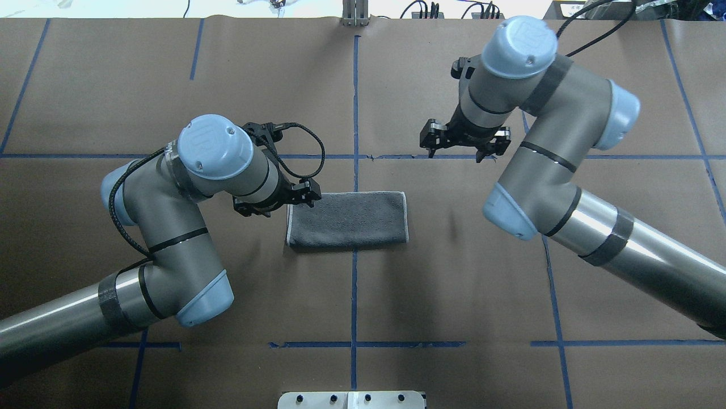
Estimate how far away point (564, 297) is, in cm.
78.9
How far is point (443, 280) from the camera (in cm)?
79.8
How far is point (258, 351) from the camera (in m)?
0.752
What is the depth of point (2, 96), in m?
0.940
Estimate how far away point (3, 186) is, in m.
0.858
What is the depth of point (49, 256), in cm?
80.9
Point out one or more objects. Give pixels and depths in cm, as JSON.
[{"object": "aluminium frame post", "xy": [355, 12], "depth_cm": 99.1}, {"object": "silver base plate", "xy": [289, 399], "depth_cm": 70.9}]
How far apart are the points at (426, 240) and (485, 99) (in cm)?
37.0
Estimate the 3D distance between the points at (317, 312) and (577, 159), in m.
0.529
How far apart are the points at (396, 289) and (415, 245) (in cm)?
9.8
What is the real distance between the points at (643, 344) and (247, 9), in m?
1.302
